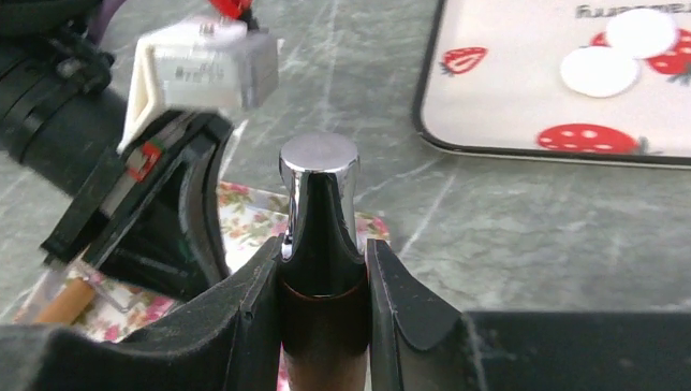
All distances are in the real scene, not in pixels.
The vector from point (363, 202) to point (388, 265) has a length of 0.260 m.
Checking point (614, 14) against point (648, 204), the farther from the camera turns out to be point (614, 14).
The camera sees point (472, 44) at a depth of 0.420 m.
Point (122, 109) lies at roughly 0.231 m from the camera.
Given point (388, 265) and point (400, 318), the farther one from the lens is point (388, 265).
